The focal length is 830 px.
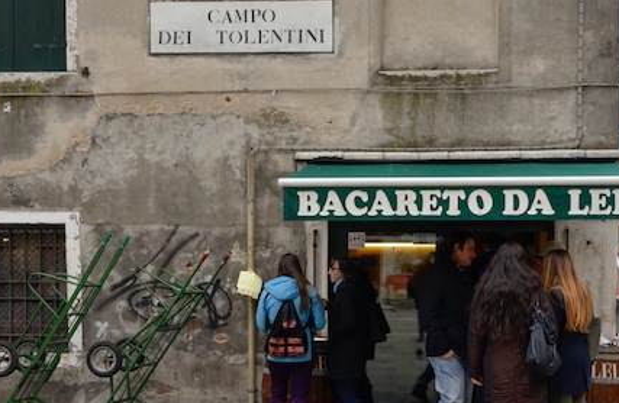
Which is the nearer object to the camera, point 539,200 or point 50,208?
point 539,200

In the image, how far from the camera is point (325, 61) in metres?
8.03

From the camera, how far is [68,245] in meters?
8.24

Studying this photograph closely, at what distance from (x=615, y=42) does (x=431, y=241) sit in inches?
98.5

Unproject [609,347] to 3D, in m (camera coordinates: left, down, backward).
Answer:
(-2.51, 1.22, -6.79)

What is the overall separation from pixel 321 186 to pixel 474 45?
7.47 feet

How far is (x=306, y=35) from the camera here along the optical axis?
805cm

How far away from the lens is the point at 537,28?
25.4 feet

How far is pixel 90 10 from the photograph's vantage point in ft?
27.2

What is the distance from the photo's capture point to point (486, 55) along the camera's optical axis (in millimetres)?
7858

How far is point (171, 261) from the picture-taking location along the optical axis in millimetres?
8159

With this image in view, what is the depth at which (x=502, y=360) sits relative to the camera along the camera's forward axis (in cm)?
569

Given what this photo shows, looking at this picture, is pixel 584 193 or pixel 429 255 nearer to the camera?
pixel 584 193

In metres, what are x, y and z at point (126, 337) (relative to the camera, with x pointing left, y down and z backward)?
(1.79, 1.33, -8.18)

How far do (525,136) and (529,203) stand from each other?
4.34 ft

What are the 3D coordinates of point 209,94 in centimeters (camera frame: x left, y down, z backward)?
(97, -103, -816)

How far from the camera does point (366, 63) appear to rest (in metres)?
7.97

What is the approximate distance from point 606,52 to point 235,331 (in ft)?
14.3

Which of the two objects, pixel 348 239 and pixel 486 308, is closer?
pixel 486 308

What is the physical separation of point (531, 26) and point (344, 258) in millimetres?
2793

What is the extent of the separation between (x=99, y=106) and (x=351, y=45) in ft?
8.30
